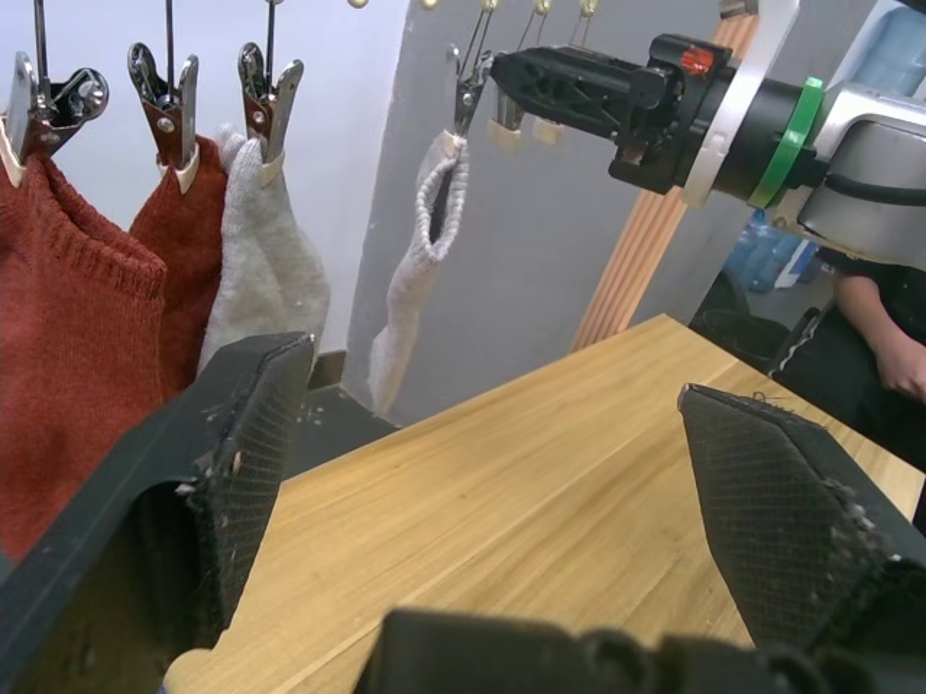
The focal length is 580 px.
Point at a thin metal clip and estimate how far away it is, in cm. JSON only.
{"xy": [268, 104], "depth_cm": 22.5}
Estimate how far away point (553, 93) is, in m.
0.26
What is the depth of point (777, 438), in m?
0.08
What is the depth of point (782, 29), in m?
0.23
